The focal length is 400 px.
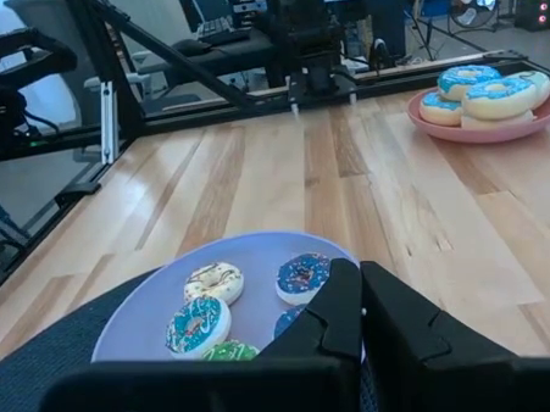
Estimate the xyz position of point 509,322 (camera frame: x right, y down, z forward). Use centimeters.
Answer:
(15.8, 7.9, 25.1)

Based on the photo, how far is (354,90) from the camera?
687mm

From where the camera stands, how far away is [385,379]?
7.6 cm

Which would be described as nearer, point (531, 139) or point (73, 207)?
point (531, 139)

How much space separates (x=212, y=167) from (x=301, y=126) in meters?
0.17

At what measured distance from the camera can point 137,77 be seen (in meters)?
0.76

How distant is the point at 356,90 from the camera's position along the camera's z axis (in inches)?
27.39

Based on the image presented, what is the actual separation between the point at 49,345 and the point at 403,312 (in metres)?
0.34

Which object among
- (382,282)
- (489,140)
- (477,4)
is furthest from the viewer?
(477,4)

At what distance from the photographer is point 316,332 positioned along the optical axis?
6.7 cm

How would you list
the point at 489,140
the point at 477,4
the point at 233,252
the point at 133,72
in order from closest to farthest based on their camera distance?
the point at 233,252, the point at 489,140, the point at 133,72, the point at 477,4

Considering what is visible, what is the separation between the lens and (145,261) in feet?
1.35

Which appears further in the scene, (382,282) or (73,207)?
(73,207)

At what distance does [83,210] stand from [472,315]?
485 mm

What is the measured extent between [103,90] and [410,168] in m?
0.53

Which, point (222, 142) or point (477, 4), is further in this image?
point (477, 4)

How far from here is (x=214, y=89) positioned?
74.0cm

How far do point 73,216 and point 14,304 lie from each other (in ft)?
0.52

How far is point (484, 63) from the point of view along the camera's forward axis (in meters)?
0.70

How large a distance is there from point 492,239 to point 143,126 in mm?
643

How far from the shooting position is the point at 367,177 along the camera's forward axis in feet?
1.51

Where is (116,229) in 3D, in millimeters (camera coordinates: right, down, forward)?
(-182, 28, 484)

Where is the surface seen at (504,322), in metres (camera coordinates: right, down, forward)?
(0.155, 0.079, 0.252)
